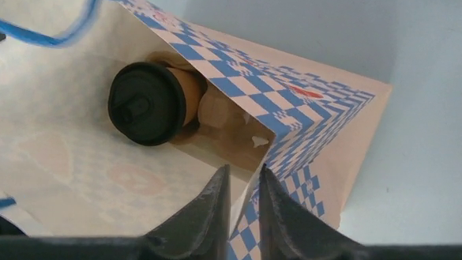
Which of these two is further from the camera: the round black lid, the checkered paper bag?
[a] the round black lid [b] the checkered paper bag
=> a
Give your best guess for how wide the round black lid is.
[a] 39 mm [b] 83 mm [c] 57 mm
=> b
